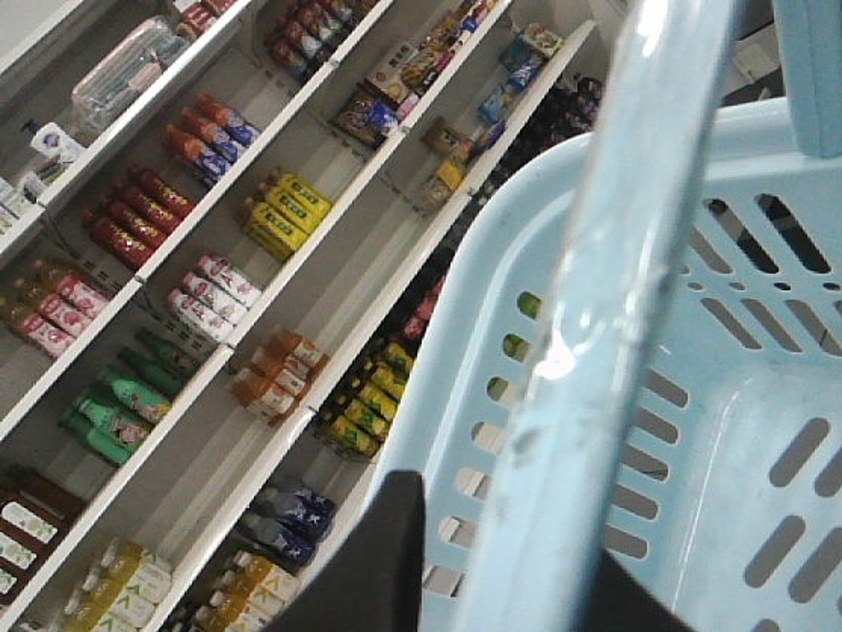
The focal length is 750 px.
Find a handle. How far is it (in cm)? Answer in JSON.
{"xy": [535, 552], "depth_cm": 7.8}
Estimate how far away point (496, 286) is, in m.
0.260
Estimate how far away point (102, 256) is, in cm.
214.2
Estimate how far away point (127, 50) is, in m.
1.977
